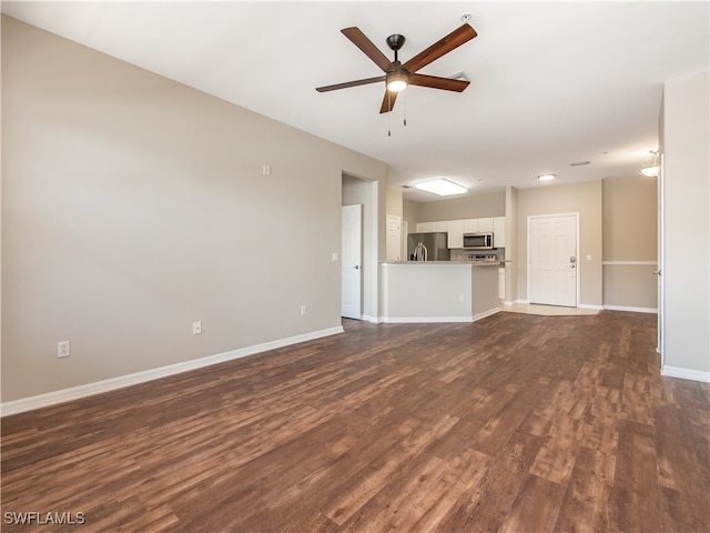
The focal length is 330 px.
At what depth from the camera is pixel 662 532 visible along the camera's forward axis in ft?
4.25

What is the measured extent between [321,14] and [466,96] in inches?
67.7

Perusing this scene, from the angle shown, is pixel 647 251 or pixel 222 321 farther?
pixel 647 251

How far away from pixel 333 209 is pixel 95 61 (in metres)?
2.81

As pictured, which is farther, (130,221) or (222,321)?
(222,321)

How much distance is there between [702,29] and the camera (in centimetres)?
233

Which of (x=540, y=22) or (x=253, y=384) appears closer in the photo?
(x=540, y=22)

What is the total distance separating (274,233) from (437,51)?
8.31 ft

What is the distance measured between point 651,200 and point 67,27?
8.72m

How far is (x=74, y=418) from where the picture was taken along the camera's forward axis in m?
2.24

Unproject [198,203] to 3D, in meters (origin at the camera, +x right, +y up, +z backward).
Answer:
(-1.54, 0.62, -3.24)

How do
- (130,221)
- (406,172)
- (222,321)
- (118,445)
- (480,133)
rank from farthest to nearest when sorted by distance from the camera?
1. (406,172)
2. (480,133)
3. (222,321)
4. (130,221)
5. (118,445)

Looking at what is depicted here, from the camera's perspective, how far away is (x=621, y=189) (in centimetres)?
664

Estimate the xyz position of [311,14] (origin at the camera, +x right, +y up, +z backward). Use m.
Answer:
(-0.29, 1.68, -2.21)

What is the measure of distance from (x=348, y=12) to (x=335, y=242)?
9.43ft

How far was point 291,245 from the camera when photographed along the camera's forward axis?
4113 mm

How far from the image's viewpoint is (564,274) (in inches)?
283

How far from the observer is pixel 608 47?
253 centimetres

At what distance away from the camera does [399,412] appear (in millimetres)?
2303

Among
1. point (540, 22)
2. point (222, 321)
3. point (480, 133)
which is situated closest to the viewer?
point (540, 22)

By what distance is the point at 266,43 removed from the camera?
252 centimetres

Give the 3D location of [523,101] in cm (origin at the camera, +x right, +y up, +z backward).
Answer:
(174, 170, -340)

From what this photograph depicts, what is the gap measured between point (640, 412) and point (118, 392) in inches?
154
